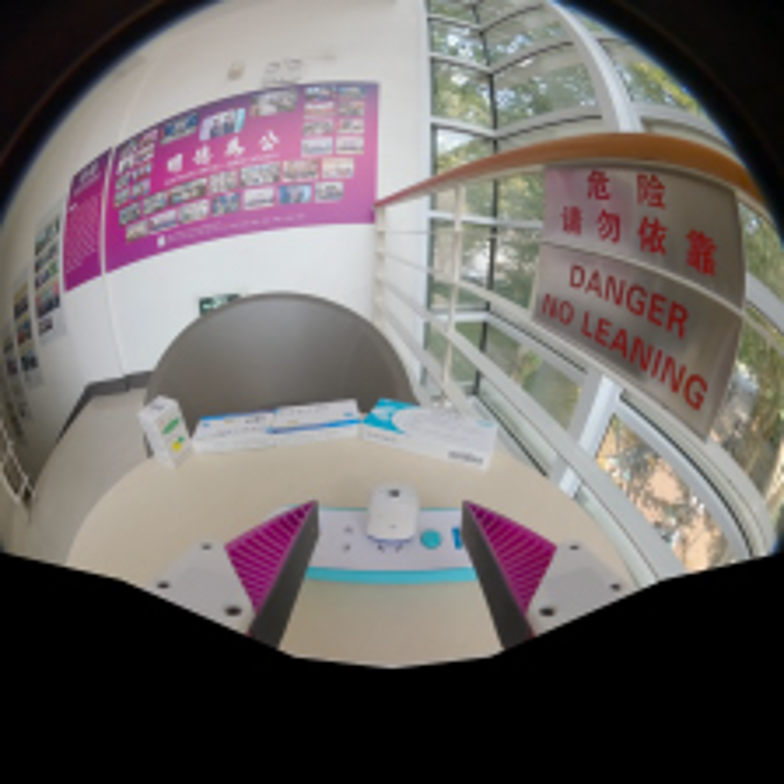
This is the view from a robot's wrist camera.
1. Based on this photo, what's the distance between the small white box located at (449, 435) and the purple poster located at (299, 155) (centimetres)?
About 206.7 centimetres.
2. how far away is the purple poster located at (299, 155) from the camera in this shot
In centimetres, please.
About 148.0 centimetres.
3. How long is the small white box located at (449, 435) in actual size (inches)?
About 6.0 inches.
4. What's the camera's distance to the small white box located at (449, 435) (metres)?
About 0.343 metres.
